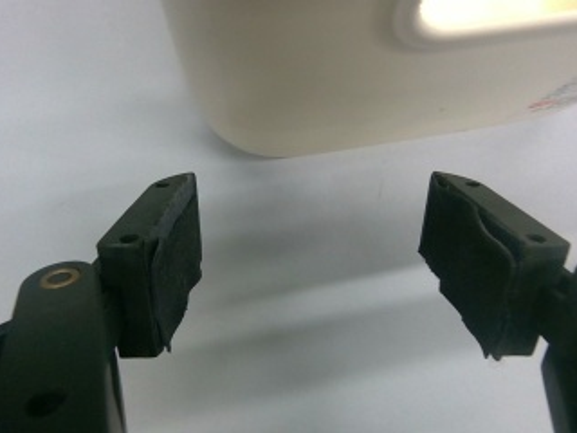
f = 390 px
The depth of point [433, 388] is 6 in.
The distance between the camera and point [210, 204] comes out to 6 in.
Point [114, 213] lies at a distance from point [164, 226] of about 3 in.
